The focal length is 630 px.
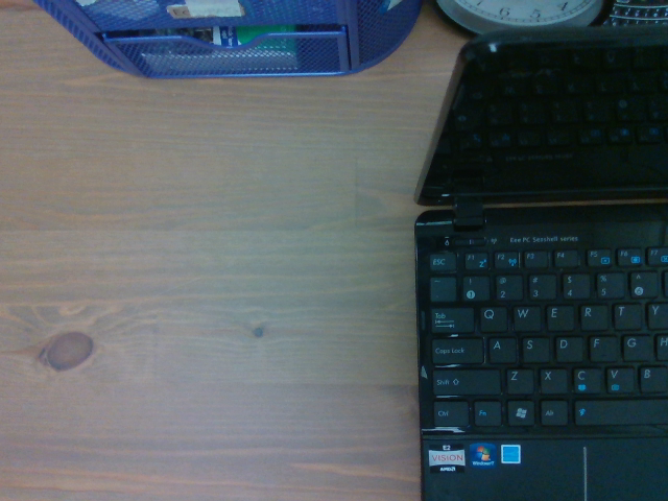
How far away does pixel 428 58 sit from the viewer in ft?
1.262

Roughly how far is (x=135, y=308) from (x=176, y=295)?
0.085 ft

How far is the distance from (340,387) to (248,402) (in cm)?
5.4

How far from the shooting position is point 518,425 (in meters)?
0.323

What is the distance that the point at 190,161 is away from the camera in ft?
1.259

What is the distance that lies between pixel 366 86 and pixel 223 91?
8.7 centimetres

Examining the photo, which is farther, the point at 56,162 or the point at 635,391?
the point at 56,162

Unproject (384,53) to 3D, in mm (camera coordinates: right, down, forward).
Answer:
(30, -118, 377)

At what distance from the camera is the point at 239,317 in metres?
0.376

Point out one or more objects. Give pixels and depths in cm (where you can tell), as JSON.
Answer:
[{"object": "keyboard", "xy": [542, 344], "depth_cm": 32.7}, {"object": "lid", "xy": [554, 115]}]

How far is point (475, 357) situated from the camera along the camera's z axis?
328 millimetres

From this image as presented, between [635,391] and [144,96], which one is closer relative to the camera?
[635,391]

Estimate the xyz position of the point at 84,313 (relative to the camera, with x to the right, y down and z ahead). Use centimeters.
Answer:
(-14.9, 3.7, 38.0)

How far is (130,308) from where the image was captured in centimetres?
37.9

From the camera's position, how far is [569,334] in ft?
1.074

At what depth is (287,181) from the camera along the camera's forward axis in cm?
38.1

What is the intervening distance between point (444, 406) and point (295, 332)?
9.7 cm
